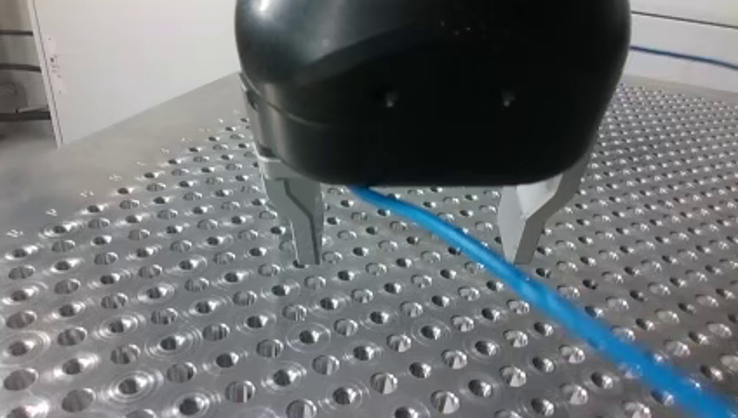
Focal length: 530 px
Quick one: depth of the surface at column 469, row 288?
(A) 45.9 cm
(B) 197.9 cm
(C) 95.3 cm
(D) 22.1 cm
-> D
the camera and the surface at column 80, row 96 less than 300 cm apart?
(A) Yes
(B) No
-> A
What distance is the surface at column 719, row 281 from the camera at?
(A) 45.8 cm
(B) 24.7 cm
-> B
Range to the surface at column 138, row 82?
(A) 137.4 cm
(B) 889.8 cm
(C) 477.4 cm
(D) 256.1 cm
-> A
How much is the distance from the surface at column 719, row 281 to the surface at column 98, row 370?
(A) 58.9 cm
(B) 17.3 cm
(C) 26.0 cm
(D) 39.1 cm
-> C
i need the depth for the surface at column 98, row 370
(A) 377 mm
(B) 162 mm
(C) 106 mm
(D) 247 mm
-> B
